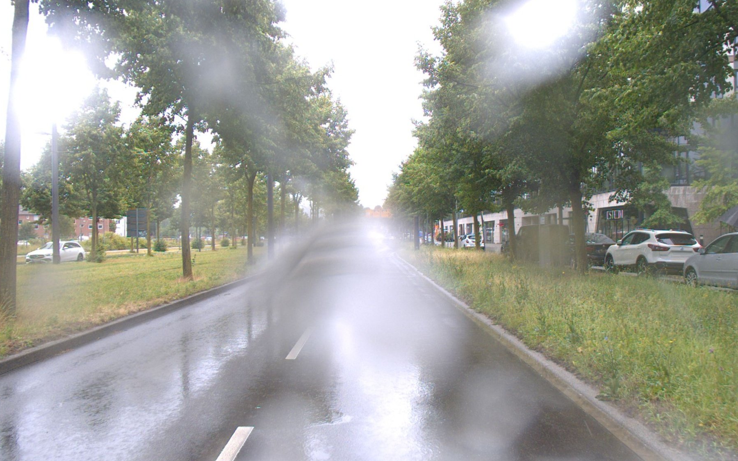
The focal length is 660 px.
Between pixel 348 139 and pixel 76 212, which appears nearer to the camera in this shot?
pixel 348 139

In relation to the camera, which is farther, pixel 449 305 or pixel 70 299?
pixel 449 305

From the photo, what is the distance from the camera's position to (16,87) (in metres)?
9.94

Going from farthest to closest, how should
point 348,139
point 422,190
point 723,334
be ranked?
1. point 422,190
2. point 348,139
3. point 723,334

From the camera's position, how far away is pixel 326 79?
62.8 ft

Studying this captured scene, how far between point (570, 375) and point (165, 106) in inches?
558

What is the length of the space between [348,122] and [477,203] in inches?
436

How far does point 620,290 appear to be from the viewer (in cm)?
1313

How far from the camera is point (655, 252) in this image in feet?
65.4

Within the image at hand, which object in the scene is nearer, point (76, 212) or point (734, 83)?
point (734, 83)

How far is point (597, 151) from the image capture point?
18156 mm

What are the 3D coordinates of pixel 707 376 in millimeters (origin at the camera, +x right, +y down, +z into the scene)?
(3054, 1258, 5922)

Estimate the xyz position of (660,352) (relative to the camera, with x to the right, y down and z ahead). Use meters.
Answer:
(2.84, 1.13, 6.39)

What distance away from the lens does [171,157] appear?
50.7 m

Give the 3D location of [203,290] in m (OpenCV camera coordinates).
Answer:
(-4.09, 1.42, 16.47)

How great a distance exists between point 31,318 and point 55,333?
5.10ft

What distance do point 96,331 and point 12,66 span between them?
3.86 meters

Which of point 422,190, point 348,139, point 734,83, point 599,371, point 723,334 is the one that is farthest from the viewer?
point 422,190

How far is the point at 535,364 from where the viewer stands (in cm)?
785

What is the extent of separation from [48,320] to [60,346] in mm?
1845

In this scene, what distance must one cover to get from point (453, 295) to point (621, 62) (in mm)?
7543

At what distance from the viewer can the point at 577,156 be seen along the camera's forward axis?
60.7ft

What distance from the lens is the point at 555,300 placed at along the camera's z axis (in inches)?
453
